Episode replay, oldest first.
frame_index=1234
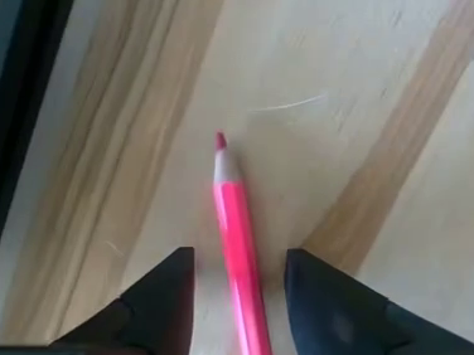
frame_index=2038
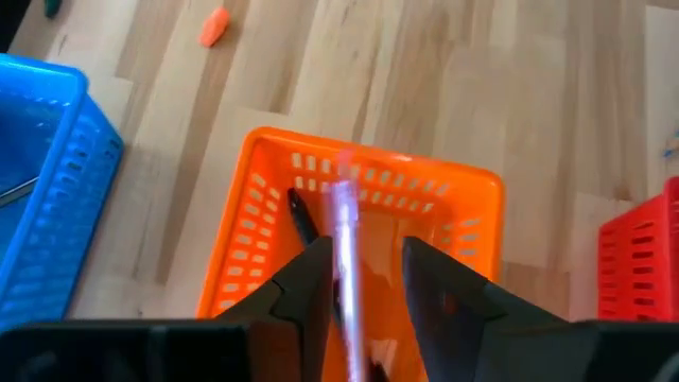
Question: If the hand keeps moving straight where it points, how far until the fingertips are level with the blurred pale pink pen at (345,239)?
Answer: 5.6 cm

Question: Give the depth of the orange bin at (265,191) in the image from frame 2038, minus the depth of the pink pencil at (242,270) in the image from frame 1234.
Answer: 6.9 cm

